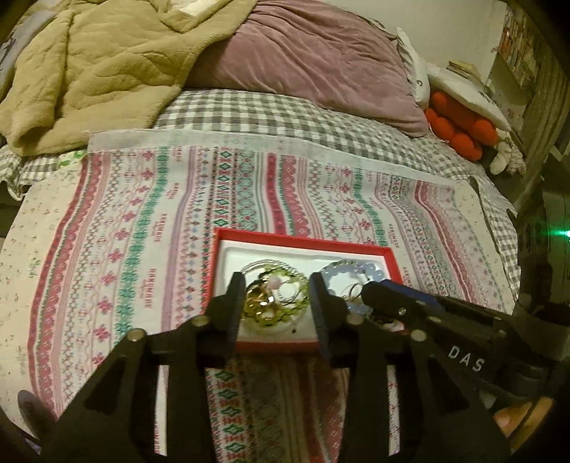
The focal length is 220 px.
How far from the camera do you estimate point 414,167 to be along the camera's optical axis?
0.42 metres

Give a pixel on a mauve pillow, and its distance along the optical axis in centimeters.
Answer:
(314, 53), 45.6 centimeters

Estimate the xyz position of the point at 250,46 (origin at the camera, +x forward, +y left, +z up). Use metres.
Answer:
(0.403, 0.063, 0.434)

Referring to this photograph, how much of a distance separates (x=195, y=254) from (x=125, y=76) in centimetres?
42.5

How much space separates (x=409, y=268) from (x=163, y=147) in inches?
15.06

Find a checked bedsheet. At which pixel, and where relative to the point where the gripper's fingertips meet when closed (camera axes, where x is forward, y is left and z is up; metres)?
[271, 110], offset (0.240, 0.009, 0.247)

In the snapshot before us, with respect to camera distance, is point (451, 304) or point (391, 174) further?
point (391, 174)

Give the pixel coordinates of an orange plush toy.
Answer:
[460, 128]

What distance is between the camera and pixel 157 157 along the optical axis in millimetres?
264

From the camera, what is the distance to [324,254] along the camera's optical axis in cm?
19.8

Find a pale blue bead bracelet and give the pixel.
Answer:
(356, 272)

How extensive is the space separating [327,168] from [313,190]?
1.63 inches

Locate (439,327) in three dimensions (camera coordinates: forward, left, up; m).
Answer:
(0.071, -0.075, -0.047)

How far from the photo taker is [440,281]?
25.8 centimetres

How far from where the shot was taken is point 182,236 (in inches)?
8.44

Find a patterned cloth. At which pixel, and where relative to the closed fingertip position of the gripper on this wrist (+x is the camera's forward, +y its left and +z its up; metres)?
[143, 232], offset (0.076, 0.144, 0.027)

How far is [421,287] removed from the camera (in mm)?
245

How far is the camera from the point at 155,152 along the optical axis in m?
0.26

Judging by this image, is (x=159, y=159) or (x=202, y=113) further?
(x=202, y=113)

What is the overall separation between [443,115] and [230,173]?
947 mm

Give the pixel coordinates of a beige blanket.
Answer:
(93, 68)

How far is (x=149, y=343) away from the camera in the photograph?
0.07m

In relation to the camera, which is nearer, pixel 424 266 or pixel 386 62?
pixel 424 266
